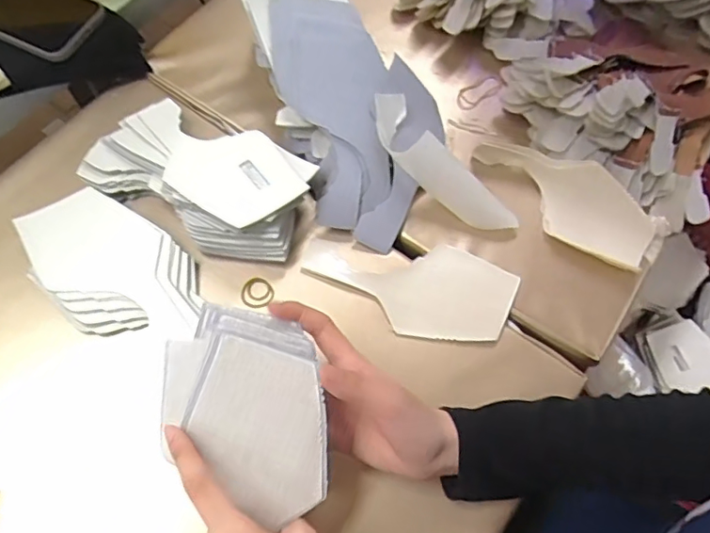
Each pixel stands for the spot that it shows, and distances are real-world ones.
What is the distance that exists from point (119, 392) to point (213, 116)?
0.276m

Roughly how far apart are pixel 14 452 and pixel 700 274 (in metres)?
0.871

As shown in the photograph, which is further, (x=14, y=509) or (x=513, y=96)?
(x=513, y=96)

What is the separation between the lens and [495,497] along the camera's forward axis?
0.399 m

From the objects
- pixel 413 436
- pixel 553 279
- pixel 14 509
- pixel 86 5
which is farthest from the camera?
pixel 86 5

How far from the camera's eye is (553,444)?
0.403 m

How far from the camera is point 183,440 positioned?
335 millimetres

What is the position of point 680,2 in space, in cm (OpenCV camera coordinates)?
(33.0, -26.8, 56.2)

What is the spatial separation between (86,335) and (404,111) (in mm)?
331

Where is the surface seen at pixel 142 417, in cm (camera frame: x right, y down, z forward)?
(-16.3, 11.6, 41.8)

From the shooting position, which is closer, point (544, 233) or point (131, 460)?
point (131, 460)

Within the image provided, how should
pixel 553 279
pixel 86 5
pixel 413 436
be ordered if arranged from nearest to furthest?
pixel 413 436, pixel 553 279, pixel 86 5

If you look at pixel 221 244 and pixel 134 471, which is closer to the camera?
pixel 134 471

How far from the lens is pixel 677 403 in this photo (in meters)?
0.415

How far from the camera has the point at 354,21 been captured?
506mm

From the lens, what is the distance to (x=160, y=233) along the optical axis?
462mm

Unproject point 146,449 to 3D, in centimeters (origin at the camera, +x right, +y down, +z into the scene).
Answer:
(-15.7, 13.7, 40.9)

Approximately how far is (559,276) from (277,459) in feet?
0.950

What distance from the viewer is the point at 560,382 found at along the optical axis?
1.497 ft

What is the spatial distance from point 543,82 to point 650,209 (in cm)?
15.4

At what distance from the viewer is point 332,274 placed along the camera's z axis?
18.83 inches

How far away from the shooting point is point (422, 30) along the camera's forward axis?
1.954 ft

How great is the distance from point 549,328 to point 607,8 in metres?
0.379
